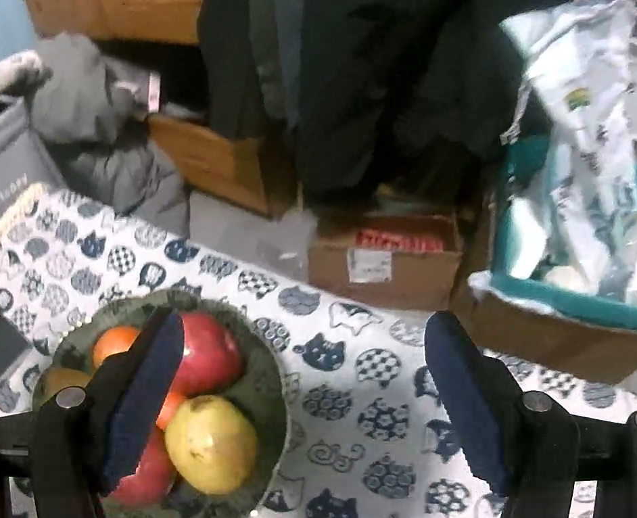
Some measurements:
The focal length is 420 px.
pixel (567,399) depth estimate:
31.0 centimeters.
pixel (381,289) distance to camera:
76.2 centimeters.
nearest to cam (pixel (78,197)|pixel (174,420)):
Pixel (174,420).
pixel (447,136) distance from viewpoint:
53.9 centimeters.
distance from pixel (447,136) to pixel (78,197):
51.5 centimeters.
